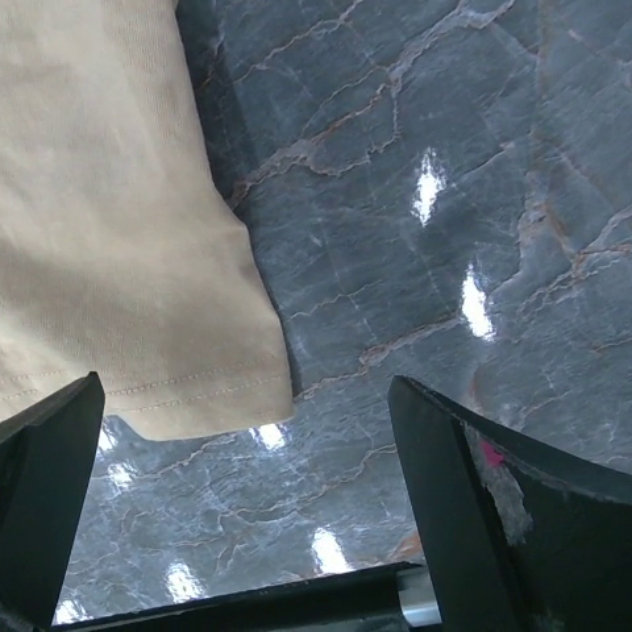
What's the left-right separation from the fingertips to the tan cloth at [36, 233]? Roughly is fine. My estimate is 8 centimeters to the left.
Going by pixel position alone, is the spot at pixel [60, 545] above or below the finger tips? The spot at pixel [60, 545] appears below the finger tips in the image.
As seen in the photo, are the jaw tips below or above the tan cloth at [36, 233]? In the photo, the jaw tips are below the tan cloth at [36, 233].
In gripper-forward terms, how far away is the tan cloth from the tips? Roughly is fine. About 6 centimeters, forward only.
